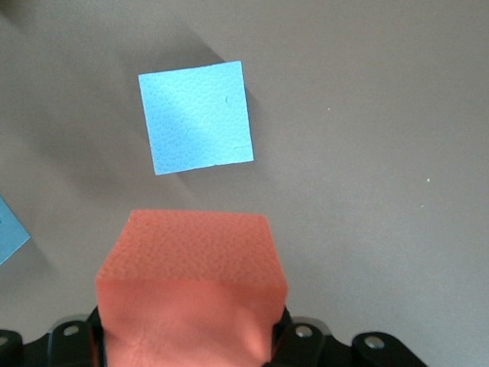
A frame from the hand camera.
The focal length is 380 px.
[request] A caption banner slides in from one edge of the photo. From which edge, bottom or top, must it come to cover the orange block at (189, 291) before the light blue block at (196, 118)?
[reply] bottom
[request] If the robot must leave behind whichever item appears nearer the bottom of the photo, which of the light blue block at (196, 118) or the orange block at (189, 291) does it take?
[reply] the light blue block
[request] Using a heat-style depth colormap where near is light and far is dark, would the orange block at (189, 291) or the light blue block at (196, 118) be the darker patch? Answer the orange block at (189, 291) or the light blue block at (196, 118).
[reply] the light blue block
